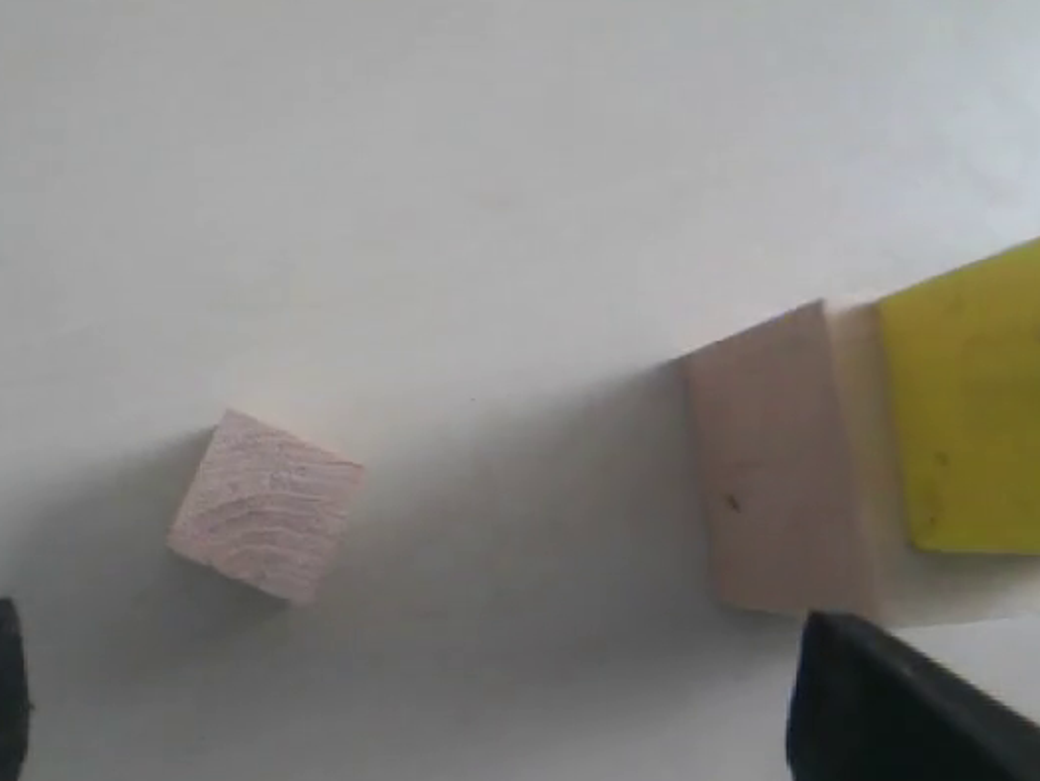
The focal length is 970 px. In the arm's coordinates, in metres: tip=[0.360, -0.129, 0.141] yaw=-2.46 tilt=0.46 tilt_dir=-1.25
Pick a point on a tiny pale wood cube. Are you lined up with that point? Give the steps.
Tiny pale wood cube: at (260, 520)
Spot straight below the gripper: (330, 582)
Offset right in the image ~ -0.017 m
Offset up in the image ~ 0.015 m
Image right, in the arm's axes = (cos(yaw), sin(yaw)) = (cos(-2.46), sin(-2.46)) = (-0.777, -0.630)
Image up, in the arm's axes = (-sin(yaw), cos(yaw)) = (0.630, -0.777)
Move = offset right * image right + offset up * image up = -0.017 * (-0.777, -0.630) + 0.015 * (0.630, -0.777) = (0.023, -0.001) m
Target = tip + move = (0.360, -0.129) + (0.023, -0.001) = (0.383, -0.130) m
Distance to move = sqrt(0.023**2 + (-0.001)**2) = 0.023 m
Lined up (within 0.02 m)? 0.023 >= 0.02, so no
